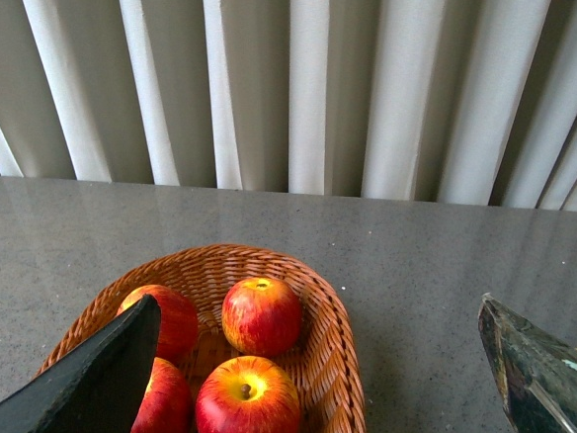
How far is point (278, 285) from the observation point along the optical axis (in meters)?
0.363

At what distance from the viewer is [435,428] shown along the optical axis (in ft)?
1.075

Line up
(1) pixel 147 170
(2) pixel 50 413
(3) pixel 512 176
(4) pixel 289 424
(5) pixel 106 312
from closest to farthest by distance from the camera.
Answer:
(2) pixel 50 413, (4) pixel 289 424, (5) pixel 106 312, (3) pixel 512 176, (1) pixel 147 170

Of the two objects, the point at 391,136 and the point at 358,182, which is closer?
the point at 391,136

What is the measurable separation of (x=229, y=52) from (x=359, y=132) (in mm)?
251

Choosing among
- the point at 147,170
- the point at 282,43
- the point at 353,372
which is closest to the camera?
the point at 353,372

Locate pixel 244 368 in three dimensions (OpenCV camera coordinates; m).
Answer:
(-0.031, 0.109, 0.278)

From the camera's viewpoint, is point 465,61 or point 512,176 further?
point 512,176

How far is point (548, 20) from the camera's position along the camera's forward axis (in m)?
0.548

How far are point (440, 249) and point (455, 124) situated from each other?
21.8 cm

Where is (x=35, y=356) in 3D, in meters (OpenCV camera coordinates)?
(-0.258, 0.142, 0.389)

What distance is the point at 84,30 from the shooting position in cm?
60.9

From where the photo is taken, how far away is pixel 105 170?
729mm

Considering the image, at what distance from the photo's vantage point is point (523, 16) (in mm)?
519

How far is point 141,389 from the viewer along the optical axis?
89mm

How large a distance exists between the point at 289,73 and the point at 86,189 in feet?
1.412

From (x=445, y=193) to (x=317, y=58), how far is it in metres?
0.327

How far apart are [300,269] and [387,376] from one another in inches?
5.16

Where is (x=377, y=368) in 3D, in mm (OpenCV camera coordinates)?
(87, 148, 381)

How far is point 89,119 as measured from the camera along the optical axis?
668 mm

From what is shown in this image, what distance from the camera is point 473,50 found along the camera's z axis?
1.901 feet

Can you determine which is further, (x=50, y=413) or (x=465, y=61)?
(x=465, y=61)

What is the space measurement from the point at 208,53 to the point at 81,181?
373 mm
